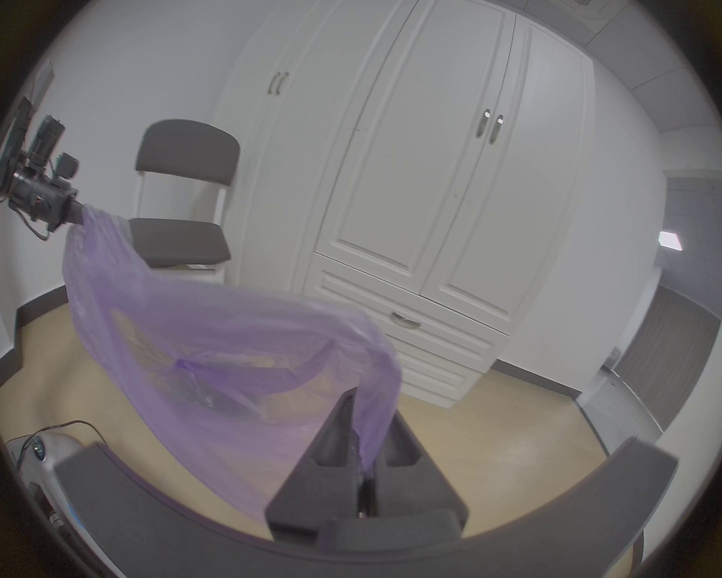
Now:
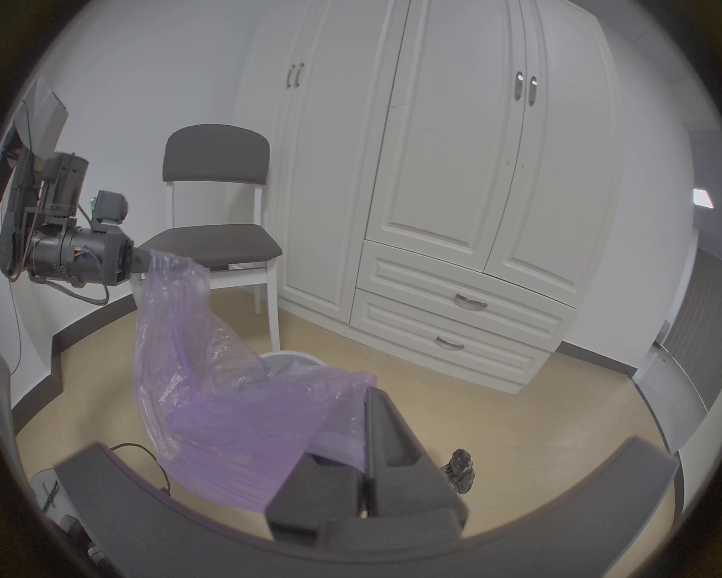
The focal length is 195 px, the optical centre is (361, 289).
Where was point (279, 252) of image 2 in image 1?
[228, 255]
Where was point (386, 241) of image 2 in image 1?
[332, 256]
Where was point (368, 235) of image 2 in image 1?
[317, 248]
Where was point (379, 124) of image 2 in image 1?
[342, 145]
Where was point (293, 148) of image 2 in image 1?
[262, 155]
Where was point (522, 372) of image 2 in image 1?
[454, 389]
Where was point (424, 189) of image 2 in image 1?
[372, 212]
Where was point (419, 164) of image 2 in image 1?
[371, 188]
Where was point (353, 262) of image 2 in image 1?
[302, 271]
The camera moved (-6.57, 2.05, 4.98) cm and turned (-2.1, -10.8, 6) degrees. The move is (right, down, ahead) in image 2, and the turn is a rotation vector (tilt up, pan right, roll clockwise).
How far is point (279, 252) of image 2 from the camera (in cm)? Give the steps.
Same point in image 1: (228, 255)
Lens distortion: too large to triangulate
Depth ≈ 45.1 cm
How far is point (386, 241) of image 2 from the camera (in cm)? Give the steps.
Same point in image 1: (332, 256)
Lens distortion: small
Corrected for the turn = (332, 256) rotated by (2.1, 10.8, -6) degrees = (365, 250)
Shift in x = 365 − 386 = -21 px
Pixels from centre = 365 − 361 = 4 px
Depth = (focal length × move right − pixels from centre × move ahead) ÷ shift = (195 × (-6.57) − 4 × 4.98) ÷ (-21) = (-1281.15 − 19.92) ÷ (-21) = -1301.07 ÷ (-21) = 62.0 cm
